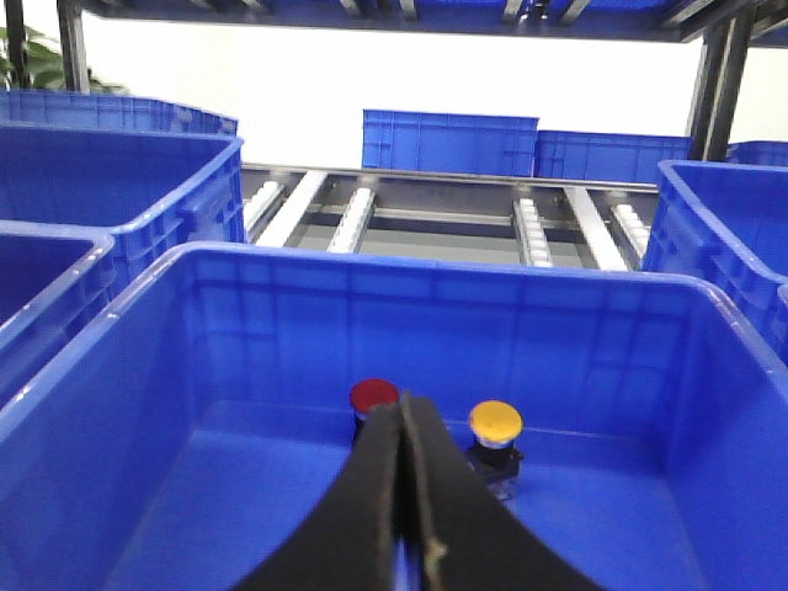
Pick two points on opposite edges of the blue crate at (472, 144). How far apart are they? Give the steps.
Actual size ≈ 37.9 cm
Opposite edges: (364, 139), (533, 147)
Size in the image = √((533 − 364)² + (147 − 139)²) = 169 px
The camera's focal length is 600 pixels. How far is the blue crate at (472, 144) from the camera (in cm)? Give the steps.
Depth = focal length × actual size / size in the image = 600 × 37.9 / 169 = 134.6 cm
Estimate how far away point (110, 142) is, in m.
0.77
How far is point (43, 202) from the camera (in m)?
0.82
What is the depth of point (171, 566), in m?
0.40
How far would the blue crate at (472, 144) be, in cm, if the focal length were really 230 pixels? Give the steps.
Depth = focal length × actual size / size in the image = 230 × 37.9 / 169 = 51.6 cm
